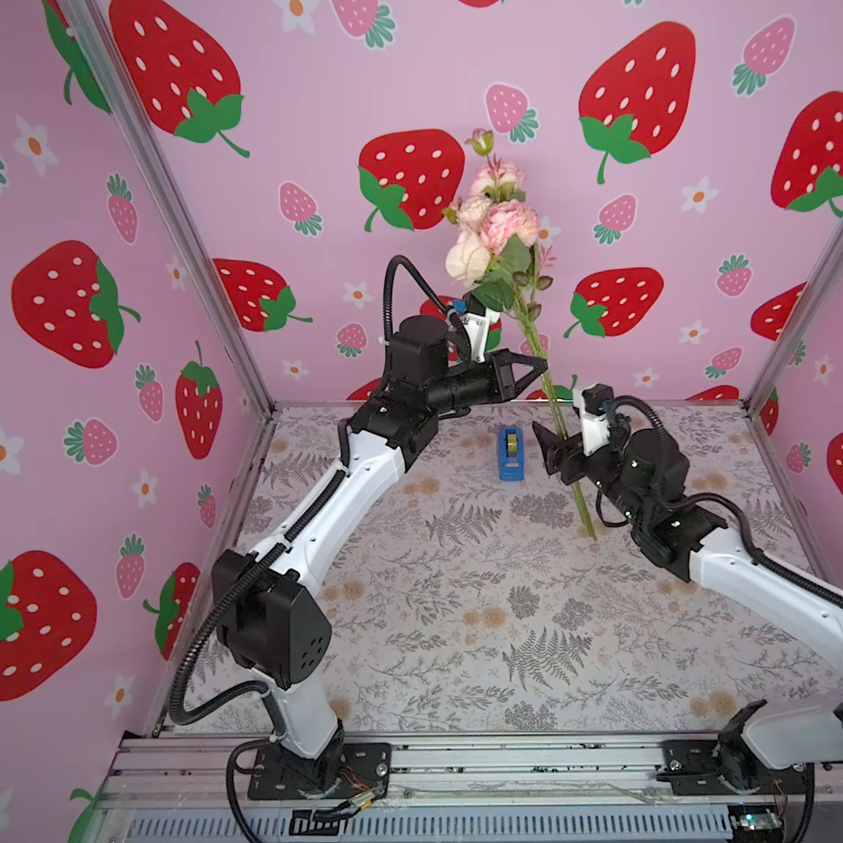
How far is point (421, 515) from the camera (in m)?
1.039
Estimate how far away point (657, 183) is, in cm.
88.3
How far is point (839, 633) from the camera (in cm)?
45.1
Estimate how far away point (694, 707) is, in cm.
81.2
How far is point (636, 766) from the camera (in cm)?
76.9
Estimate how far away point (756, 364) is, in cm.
118.7
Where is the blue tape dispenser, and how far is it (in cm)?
(512, 440), 108.5 cm
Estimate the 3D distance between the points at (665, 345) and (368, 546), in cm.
77.8
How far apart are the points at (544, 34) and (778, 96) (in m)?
0.372
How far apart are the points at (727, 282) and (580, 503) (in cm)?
59.5
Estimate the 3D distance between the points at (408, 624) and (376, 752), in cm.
20.1
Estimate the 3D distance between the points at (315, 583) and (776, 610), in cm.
45.0
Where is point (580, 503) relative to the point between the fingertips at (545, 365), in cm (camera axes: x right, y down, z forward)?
6.4, 20.0, 8.0
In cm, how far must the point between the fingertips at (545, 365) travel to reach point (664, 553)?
29.4
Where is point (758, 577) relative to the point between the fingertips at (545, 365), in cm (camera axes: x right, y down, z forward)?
19.1, 24.8, -19.7
